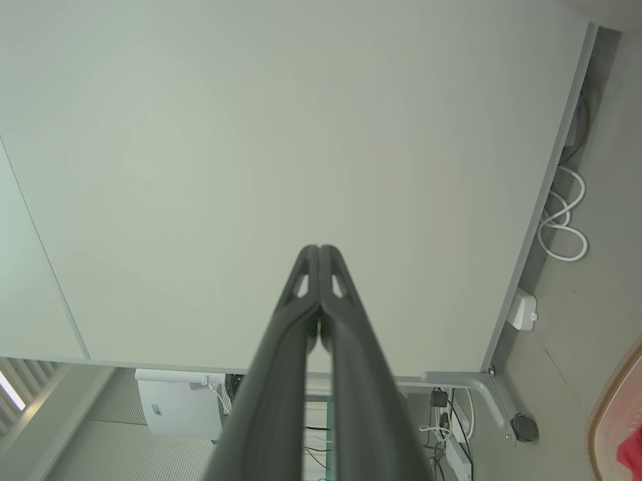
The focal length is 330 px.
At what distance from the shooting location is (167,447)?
2237mm

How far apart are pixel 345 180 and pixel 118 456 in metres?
2.615

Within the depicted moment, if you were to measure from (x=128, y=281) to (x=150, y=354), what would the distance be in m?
0.260

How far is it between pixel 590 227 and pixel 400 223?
1.235ft

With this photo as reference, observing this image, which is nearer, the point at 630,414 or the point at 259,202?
the point at 630,414

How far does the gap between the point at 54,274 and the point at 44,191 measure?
239mm

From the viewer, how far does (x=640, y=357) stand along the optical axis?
0.365 metres

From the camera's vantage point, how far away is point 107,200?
71.5cm

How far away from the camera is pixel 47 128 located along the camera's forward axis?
2.111 feet

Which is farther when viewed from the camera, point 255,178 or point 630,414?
point 255,178

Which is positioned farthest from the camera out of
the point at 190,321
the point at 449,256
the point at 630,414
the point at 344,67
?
the point at 190,321

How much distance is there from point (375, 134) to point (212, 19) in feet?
1.153

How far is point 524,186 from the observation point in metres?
0.669

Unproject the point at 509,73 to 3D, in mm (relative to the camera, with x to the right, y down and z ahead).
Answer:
(340, -302, 571)

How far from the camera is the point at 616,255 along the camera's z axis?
568 millimetres

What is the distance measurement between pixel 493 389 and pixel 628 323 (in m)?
0.443

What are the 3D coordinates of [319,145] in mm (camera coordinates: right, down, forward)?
(-2, -190, 645)

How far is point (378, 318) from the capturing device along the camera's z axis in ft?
2.793

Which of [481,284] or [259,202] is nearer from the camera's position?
[259,202]

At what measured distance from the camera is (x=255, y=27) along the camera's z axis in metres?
0.553

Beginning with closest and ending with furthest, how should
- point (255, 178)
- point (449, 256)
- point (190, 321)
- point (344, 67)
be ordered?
point (344, 67), point (255, 178), point (449, 256), point (190, 321)

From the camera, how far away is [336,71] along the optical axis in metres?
0.581

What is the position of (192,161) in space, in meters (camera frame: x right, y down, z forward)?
(-0.265, -0.164, 0.668)
